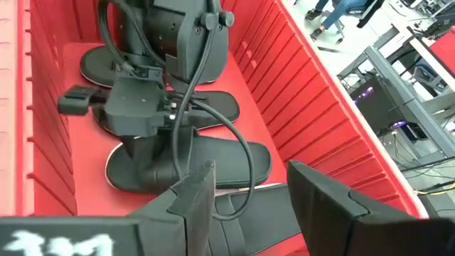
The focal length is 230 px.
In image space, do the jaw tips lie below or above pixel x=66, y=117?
Below.
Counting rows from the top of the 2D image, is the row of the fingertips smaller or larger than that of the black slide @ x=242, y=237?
Smaller.
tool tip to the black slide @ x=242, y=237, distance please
Approximately 22 centimetres.
